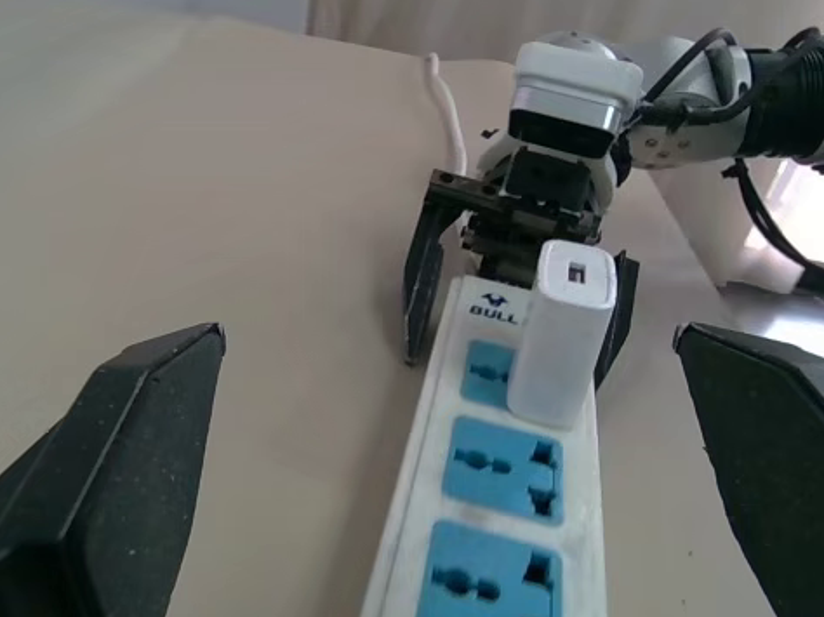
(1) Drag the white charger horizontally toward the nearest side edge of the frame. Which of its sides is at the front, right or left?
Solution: right
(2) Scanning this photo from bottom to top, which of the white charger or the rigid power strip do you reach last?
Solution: the white charger
